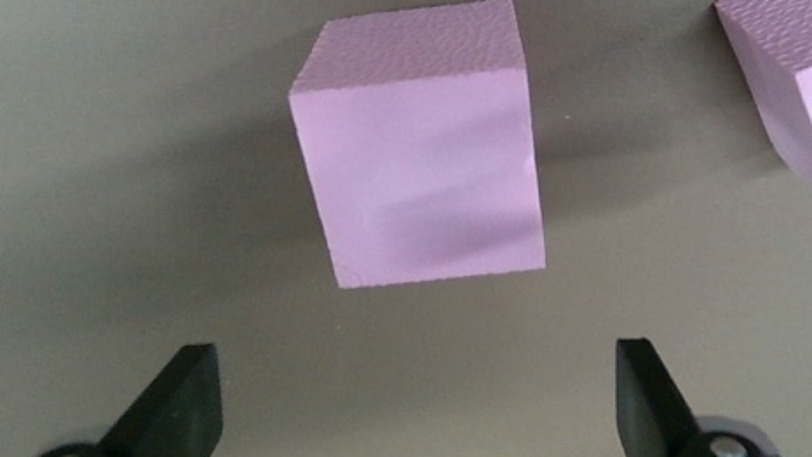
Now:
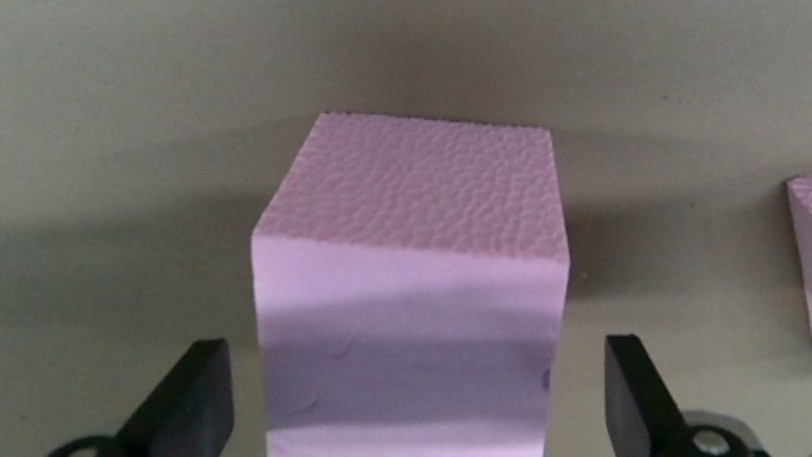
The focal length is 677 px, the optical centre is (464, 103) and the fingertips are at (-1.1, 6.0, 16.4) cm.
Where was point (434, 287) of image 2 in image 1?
[429, 108]
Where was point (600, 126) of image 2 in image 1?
out of view
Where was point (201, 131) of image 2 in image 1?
[236, 56]
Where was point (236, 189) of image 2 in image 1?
[272, 99]
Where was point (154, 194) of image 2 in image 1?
[208, 117]
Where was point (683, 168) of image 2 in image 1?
[628, 9]
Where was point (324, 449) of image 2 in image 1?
[377, 260]
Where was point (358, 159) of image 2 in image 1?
[360, 41]
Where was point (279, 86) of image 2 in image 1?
[292, 10]
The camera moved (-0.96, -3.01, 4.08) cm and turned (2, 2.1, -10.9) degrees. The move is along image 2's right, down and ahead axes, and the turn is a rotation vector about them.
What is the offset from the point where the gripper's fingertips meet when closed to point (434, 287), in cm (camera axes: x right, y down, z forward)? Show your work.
Match in image 1: (429, 108)
Lens distortion: small
With the camera's turn undone = (429, 108) rotated by (-2, -2.1, 10.9) degrees = (402, 122)
Disparity in y = 122 - 287 = -165 px
Pixels from centre = 122 - 103 = 19 px
Depth = (focal length * move down - pixels from centre * move ahead) / disparity = (677 * (-3.01) - 19 * 4.08) / (-165) = (-2037.77 - 77.52) / (-165) = -2115.29 / (-165) = 12.8 cm
Right of the camera = (x - centre x) * depth / focal length = (434 - 464) * 12.8 / 677 = -0.6 cm
Down from the camera = (y - centre y) * depth / focal length = (287 - 103) * 12.8 / 677 = 3.5 cm
Offset = (right, down, depth) - fingertips = (-0.6, 3.5, 12.8) - (-1.1, 6.0, 16.4) = (0.5, -2.5, -3.6) cm
If I closed now, would that point be between the fingertips? no
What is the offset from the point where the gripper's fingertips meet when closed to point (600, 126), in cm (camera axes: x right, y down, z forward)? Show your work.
Match in image 1: out of view, so can't triangulate
Depth ≈ 17.5 cm
Right of the camera = (x - centre x) * depth / focal length = (600 - 464) * 17.5 / 677 = 3.5 cm
Down from the camera = (y - centre y) * depth / focal length = (126 - 103) * 17.5 / 677 = 0.6 cm
Offset = (right, down, depth) - fingertips = (3.5, 0.6, 17.5) - (-1.1, 6.0, 16.4) = (4.6, -5.4, 1.1) cm
If I closed now, would that point be between the fingertips? no
